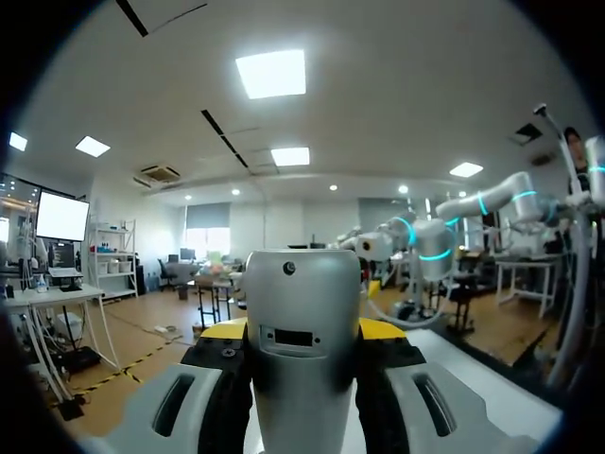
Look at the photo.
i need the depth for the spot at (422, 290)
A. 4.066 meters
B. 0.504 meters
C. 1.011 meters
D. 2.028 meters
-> D
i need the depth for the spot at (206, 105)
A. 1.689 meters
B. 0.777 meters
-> A
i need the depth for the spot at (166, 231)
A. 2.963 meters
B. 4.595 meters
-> B
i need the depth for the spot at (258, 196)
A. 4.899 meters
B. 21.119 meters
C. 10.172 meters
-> A
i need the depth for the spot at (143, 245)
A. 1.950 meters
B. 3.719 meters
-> B
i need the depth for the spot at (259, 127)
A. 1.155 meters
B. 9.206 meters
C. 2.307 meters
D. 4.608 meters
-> C
